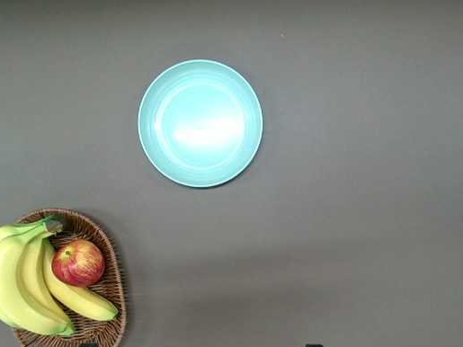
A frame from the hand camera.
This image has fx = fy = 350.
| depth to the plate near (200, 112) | 56.6 centimeters. |
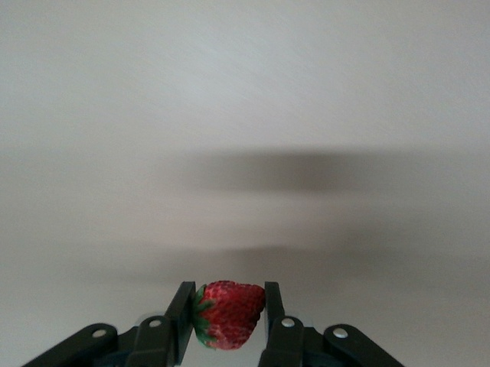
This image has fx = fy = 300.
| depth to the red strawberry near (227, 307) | 13.3 centimeters. |
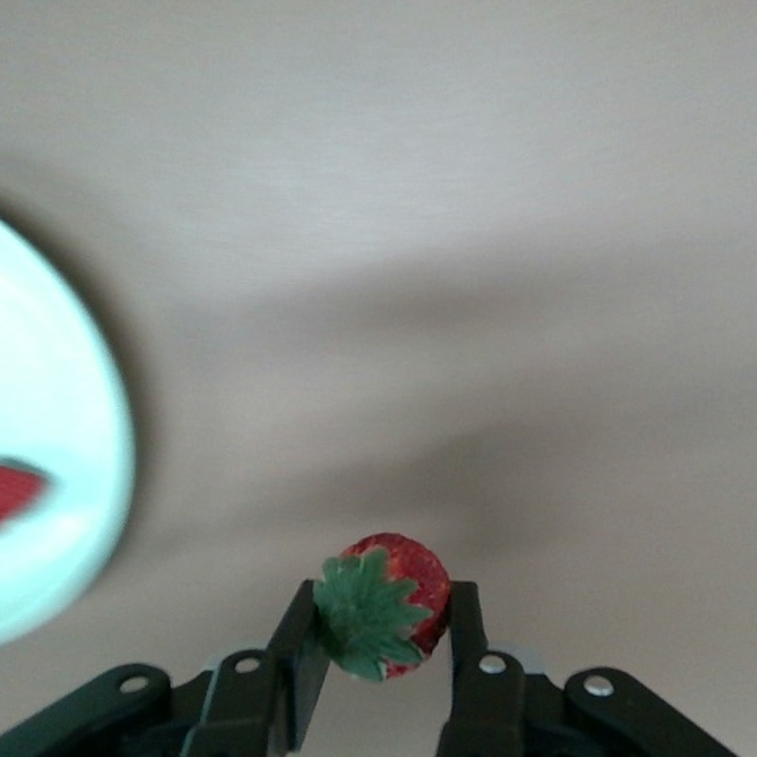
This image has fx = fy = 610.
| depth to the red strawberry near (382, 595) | 13.8 centimeters. |
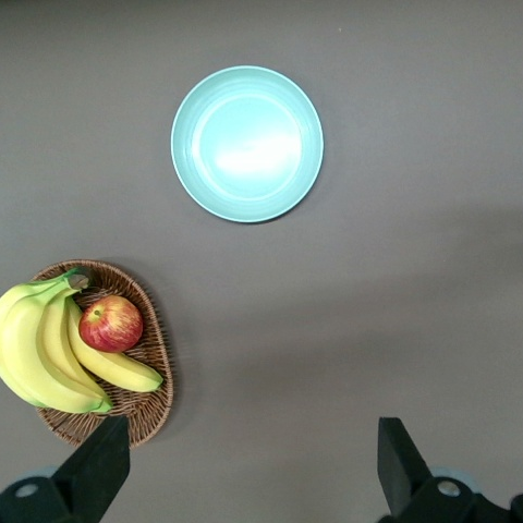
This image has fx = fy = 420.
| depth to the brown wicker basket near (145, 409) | 60.1 centimeters. |
